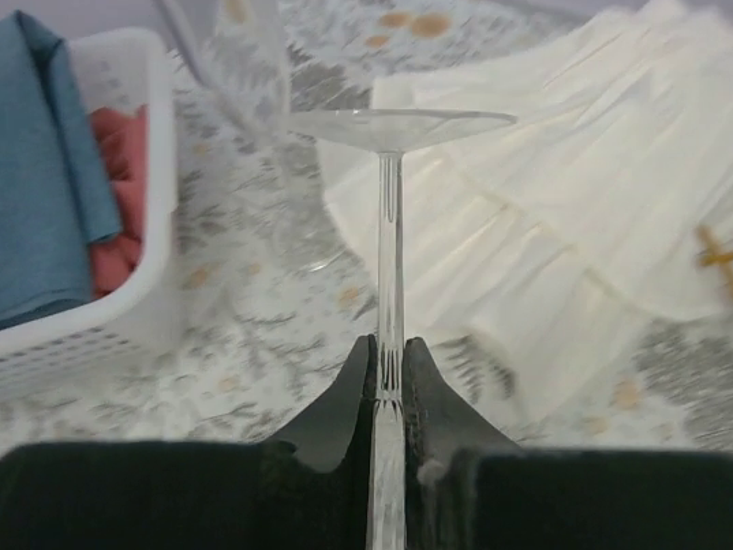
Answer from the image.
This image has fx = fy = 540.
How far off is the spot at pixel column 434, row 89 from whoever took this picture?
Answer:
42.0 cm.
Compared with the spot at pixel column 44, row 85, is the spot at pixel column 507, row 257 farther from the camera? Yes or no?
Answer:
No.
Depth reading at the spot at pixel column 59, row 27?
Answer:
53.1 cm.
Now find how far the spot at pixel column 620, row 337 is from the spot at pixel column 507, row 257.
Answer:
8.0 cm.
